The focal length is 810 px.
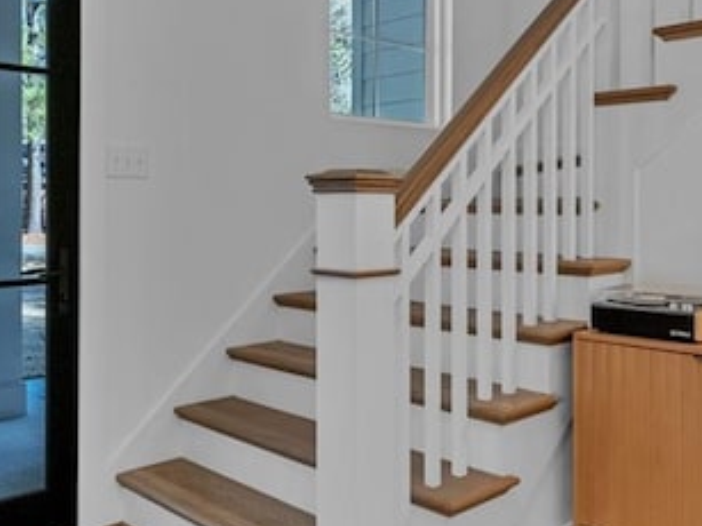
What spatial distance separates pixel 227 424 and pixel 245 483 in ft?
0.66

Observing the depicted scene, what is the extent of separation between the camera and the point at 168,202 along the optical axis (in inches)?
110

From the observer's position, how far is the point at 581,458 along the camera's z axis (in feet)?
7.65

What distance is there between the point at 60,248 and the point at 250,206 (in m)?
0.77

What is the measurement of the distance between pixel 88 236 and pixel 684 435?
1816 millimetres

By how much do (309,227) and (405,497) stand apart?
4.95 ft

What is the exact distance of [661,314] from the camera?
2197 mm

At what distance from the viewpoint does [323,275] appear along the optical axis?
6.09ft

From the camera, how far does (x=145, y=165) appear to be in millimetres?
2700

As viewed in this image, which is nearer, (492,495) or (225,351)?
(492,495)

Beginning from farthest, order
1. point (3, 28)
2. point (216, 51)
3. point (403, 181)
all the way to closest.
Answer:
point (216, 51), point (3, 28), point (403, 181)

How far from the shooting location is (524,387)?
7.80 feet

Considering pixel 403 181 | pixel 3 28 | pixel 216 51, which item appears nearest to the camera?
pixel 403 181

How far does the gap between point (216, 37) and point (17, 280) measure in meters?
1.10

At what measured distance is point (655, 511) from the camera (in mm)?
2209

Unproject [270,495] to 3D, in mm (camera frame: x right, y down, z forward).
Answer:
(-243, 691, 2493)

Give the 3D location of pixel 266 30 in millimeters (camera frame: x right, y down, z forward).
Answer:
(-326, -890, 3043)

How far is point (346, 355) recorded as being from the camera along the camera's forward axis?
1.81 m

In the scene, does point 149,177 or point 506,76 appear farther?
point 149,177

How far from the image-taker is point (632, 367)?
7.28 feet

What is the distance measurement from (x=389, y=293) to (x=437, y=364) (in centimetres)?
28

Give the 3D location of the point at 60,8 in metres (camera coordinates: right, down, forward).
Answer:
(-0.92, -0.81, 2.48)
